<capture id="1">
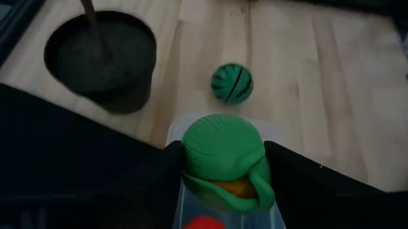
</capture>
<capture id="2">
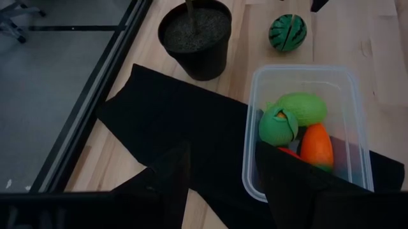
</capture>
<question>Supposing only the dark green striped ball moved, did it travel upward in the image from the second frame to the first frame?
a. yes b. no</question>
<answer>b. no</answer>
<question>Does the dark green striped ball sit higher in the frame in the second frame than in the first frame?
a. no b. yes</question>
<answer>b. yes</answer>
